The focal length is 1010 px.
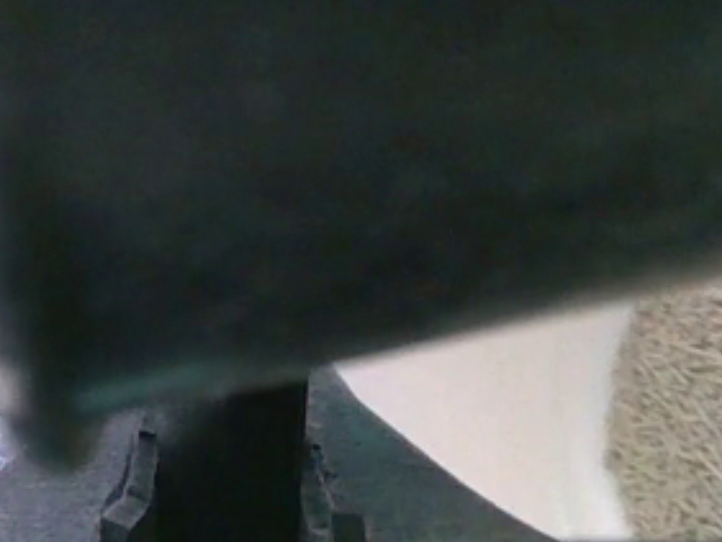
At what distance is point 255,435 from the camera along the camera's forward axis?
0.290 feet

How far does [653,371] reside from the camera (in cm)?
29.3

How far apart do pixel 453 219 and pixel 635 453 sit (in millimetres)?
248

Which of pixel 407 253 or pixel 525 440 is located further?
pixel 525 440

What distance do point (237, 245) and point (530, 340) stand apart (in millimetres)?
289

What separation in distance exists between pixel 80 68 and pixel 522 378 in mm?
306

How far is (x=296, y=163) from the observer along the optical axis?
0.061m

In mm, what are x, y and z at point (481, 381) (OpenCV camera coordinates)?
(42, 39, 369)

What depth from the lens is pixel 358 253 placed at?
0.218 feet

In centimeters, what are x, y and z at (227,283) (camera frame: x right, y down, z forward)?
(-0.9, 0.1, 6.6)

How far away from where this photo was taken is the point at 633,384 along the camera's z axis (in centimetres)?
30.0

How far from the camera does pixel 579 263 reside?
2.84 inches

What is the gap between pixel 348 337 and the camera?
0.071m

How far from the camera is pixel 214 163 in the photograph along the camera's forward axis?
0.198 feet

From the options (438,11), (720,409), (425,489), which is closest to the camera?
(438,11)

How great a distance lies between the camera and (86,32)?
5.4 centimetres

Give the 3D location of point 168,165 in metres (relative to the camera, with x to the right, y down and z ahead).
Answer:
(-0.012, -0.006, 0.060)

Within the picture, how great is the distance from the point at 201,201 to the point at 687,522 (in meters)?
0.247

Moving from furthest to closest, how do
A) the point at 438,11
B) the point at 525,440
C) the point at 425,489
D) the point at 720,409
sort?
the point at 525,440 > the point at 720,409 > the point at 425,489 > the point at 438,11

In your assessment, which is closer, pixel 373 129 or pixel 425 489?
pixel 373 129

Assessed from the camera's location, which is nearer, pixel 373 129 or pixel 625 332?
pixel 373 129

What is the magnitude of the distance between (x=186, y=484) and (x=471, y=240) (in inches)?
1.52

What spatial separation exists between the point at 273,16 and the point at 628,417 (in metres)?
0.264
